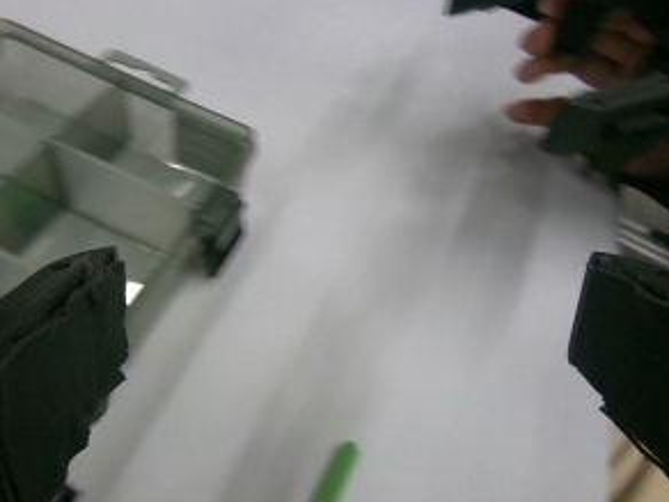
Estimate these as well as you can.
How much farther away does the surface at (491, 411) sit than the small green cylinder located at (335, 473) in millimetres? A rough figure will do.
34

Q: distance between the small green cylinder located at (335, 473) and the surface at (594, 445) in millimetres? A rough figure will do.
115

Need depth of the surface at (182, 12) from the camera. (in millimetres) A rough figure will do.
311

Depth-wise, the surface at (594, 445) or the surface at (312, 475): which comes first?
surface at (312, 475)

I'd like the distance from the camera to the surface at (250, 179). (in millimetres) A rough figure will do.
249

